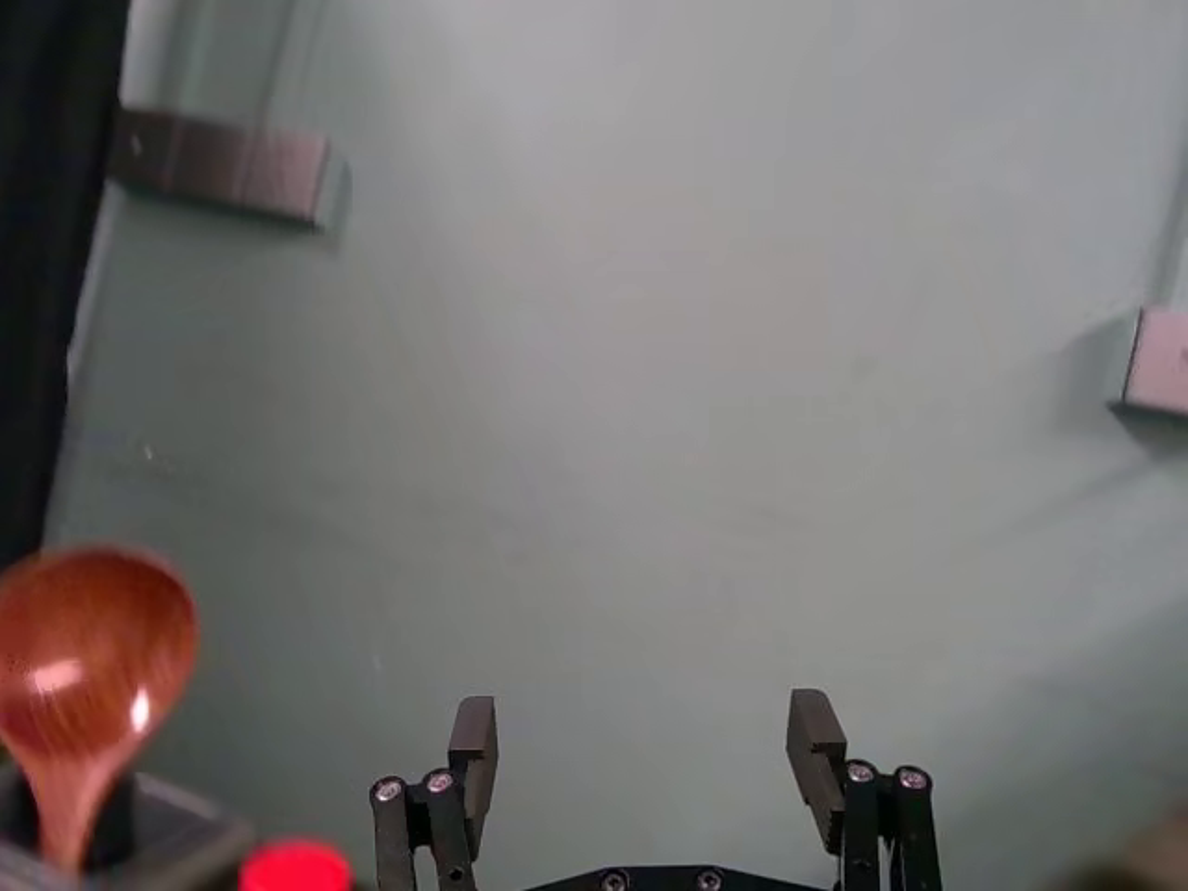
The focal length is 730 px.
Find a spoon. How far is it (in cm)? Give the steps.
Location: (97, 620)
Edges: (99, 548), (99, 812)
Apparent size = 812 - 548 = 264 px
Physical size ≈ 8.3 cm
Distance from the camera = focal length · physical size / apparent size = 730 · 8.3 / 264 = 23.0 cm
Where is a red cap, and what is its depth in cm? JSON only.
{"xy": [286, 864], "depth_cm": 20.3}
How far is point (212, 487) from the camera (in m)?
0.814
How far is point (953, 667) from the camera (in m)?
0.692
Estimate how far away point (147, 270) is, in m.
0.835
